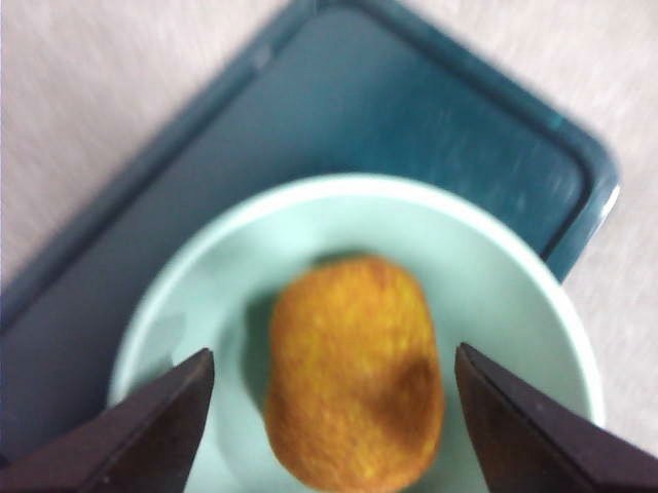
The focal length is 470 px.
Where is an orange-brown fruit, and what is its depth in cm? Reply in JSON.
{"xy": [355, 374], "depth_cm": 12.9}
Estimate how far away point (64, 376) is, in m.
0.165
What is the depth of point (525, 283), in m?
0.130
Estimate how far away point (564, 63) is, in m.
0.211
